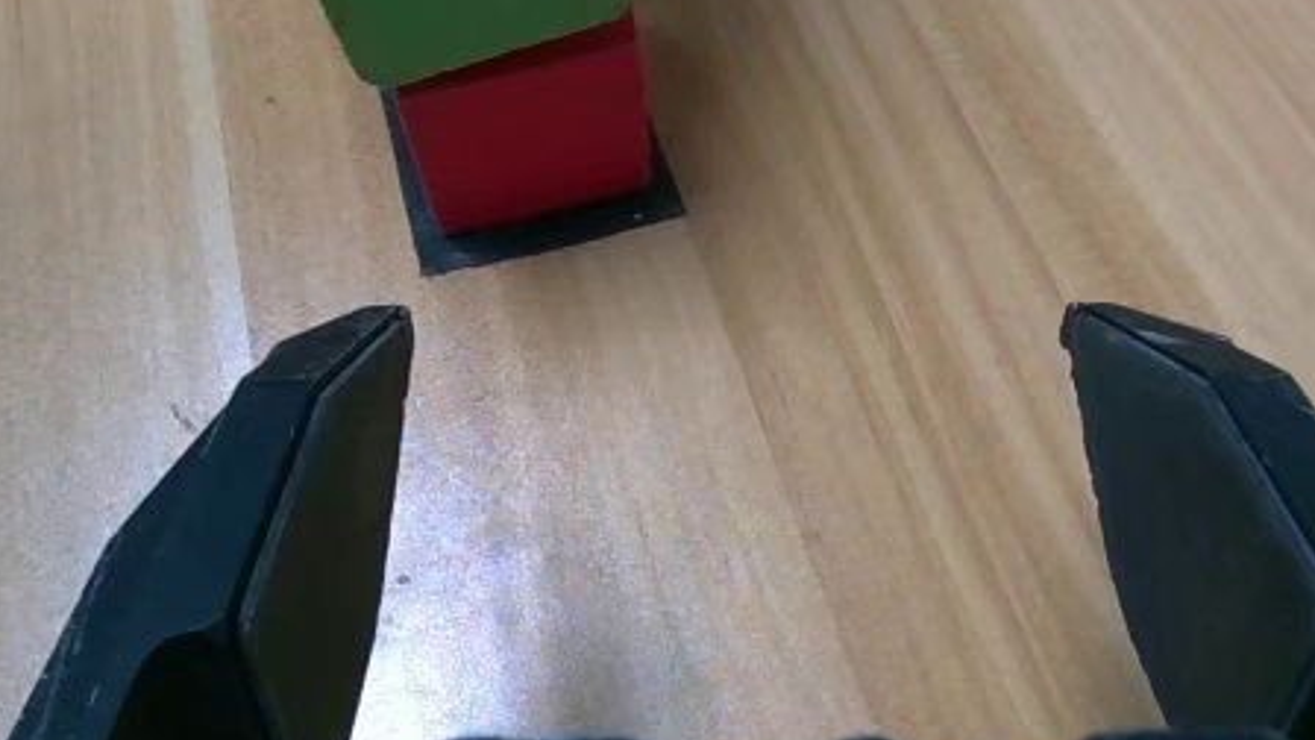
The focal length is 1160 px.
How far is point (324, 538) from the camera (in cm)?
9.5
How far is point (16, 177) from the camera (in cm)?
21.7
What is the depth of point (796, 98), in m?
0.216
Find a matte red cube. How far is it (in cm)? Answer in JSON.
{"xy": [532, 133], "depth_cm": 18.4}
